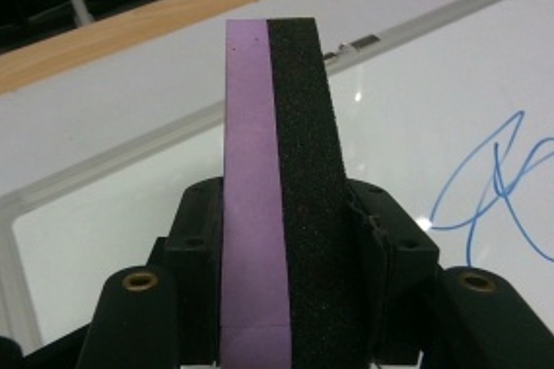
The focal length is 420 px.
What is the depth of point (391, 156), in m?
0.22
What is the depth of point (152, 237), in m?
0.20
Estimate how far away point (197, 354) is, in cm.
7.8
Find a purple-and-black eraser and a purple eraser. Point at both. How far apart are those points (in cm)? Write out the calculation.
Purple-and-black eraser: pixel (292, 319), depth ≈ 7.9 cm
Purple eraser: pixel (255, 321), depth ≈ 7.9 cm
Difference in the image plane ≈ 0.7 cm
Depth difference = 7.9 - 7.9 = 0.0 cm
Total distance = √(difference in the image plane² + depth difference²) = √(0.7² + 0.0²) = 0.7 cm
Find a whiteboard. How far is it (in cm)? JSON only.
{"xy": [496, 113], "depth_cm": 22.9}
